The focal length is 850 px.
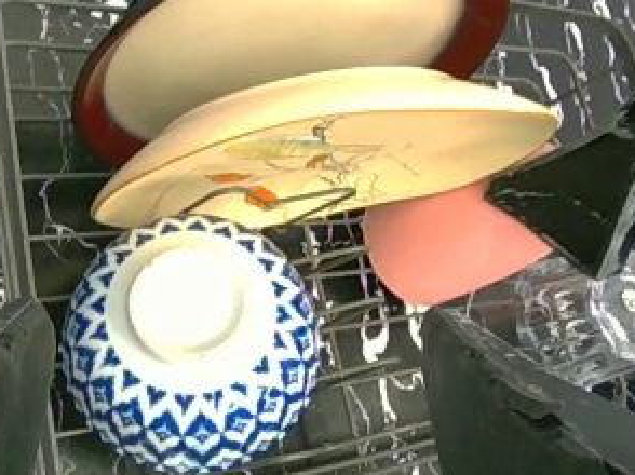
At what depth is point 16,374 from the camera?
12.1 centimetres

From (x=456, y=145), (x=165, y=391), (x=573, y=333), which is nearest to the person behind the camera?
(x=165, y=391)

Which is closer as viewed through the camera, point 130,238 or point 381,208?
point 130,238

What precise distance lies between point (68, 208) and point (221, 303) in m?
0.126

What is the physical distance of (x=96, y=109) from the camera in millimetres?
361

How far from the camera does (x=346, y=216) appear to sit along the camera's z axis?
20.33 inches

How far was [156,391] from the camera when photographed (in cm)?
32.6

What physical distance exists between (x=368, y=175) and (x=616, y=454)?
339 millimetres

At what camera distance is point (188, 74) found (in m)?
0.361

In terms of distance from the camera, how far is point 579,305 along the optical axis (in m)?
0.462

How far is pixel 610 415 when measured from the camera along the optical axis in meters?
0.099

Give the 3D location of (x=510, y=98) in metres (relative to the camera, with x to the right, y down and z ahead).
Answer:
(0.071, -0.052, 0.316)

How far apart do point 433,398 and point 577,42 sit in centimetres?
63.9

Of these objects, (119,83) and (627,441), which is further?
(119,83)

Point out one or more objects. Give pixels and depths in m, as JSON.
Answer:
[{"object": "blue-white bowl", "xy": [191, 344], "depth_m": 0.325}]

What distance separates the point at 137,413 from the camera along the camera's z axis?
0.329 m

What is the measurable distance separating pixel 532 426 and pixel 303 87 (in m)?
0.211

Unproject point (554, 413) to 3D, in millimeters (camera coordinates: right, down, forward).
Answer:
(27, 20, 98)
